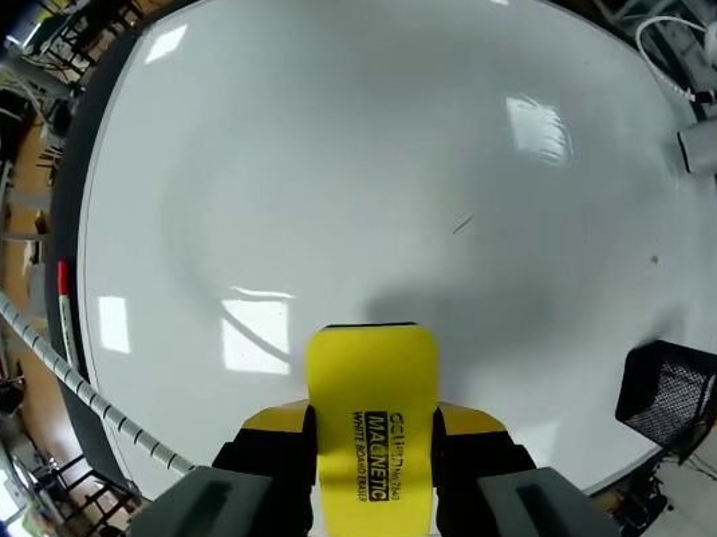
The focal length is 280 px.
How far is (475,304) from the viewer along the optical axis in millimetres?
163

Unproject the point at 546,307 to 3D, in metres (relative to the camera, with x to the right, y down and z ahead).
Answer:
(0.128, 0.025, 0.161)

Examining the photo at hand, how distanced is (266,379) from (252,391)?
15 millimetres

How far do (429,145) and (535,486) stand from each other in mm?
183

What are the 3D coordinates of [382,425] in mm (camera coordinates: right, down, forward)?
(8, 55, 89)

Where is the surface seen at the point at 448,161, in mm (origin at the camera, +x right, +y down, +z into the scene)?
(57, -70, 167)

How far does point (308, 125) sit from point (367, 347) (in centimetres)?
15.1

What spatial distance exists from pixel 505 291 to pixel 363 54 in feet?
0.663

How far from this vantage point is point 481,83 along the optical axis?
16.7 cm

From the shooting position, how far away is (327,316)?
0.548ft

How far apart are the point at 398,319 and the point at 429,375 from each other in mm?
75

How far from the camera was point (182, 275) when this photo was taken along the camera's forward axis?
172 millimetres

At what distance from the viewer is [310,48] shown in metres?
0.174

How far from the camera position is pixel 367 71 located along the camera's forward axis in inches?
6.74

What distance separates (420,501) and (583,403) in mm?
177

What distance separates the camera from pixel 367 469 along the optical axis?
0.281ft

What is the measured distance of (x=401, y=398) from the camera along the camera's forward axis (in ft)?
0.295

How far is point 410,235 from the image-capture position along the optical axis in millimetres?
167
